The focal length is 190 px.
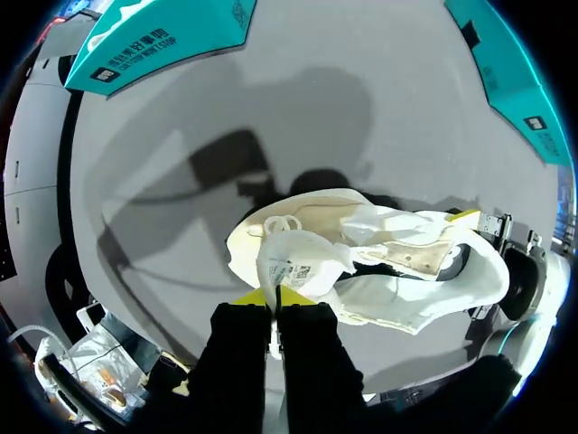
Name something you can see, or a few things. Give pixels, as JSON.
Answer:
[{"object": "pinched tongue", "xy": [298, 258]}]

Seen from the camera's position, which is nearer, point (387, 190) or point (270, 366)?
point (387, 190)

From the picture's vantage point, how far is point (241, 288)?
24.0cm

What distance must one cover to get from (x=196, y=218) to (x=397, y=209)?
0.25 metres

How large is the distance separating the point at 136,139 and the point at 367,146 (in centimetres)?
34.3

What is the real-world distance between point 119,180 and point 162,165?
0.13 m

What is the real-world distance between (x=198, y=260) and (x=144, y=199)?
134mm

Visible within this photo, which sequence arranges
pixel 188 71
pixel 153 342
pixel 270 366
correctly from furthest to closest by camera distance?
pixel 153 342
pixel 270 366
pixel 188 71

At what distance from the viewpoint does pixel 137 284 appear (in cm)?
28.8

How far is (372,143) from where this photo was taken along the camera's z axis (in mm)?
181

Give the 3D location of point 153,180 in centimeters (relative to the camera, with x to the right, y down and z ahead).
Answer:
(-19.3, -5.4, 23.7)

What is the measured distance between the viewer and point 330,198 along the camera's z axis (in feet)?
0.59

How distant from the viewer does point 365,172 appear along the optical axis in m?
0.19

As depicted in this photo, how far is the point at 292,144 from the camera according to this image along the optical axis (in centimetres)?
19.7

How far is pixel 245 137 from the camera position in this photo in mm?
204

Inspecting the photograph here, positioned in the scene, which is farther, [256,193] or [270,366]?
[270,366]

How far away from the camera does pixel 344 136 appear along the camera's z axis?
0.608 feet

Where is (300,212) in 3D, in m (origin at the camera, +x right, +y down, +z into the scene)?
(0.016, -0.004, 0.176)
